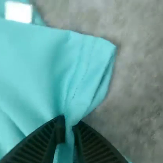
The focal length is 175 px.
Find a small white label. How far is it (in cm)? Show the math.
Location: (18, 11)
Opposite edges: (4, 9), (32, 14)
Apparent size = sqrt((32 - 4)^2 + (14 - 9)^2) = 28 px
True size ≈ 1.7 cm
Distance = focal length * true size / apparent size = 175 * 1.7 / 28 = 10.6 cm
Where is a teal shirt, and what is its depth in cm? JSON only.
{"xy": [21, 74], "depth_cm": 11.7}
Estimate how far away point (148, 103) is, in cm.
13.1
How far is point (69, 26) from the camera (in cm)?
11.6
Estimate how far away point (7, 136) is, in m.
0.124
